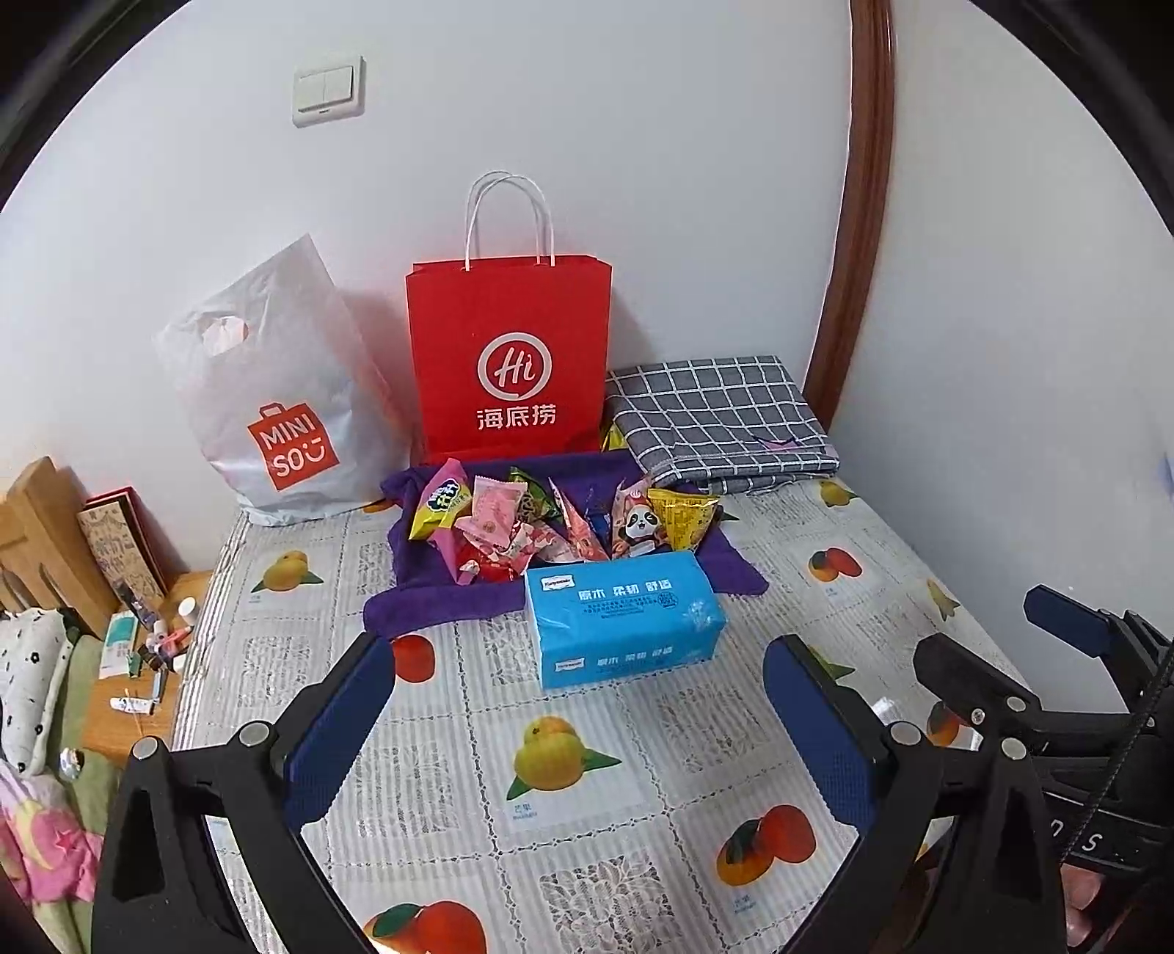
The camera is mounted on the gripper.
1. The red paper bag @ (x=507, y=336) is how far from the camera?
46.9 cm
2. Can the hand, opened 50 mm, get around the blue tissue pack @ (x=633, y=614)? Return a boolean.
false
